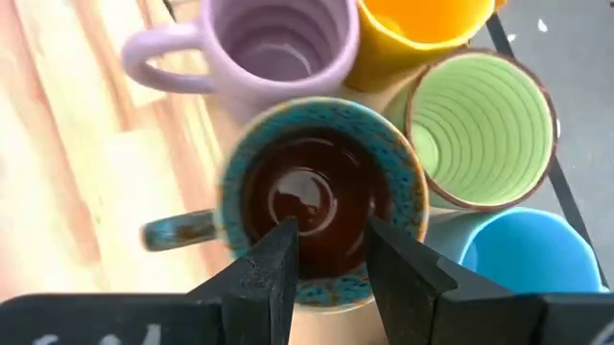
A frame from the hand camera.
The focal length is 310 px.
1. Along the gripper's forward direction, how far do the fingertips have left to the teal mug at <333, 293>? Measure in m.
0.022
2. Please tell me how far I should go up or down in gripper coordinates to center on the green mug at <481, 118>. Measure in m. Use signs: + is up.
0.020
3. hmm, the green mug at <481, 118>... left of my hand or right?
right
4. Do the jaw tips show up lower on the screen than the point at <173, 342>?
no
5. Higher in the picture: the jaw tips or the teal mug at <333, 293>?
the jaw tips
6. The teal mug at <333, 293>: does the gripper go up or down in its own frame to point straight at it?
down
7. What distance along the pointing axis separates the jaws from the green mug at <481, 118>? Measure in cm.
9.9
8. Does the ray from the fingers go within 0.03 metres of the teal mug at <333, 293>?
no
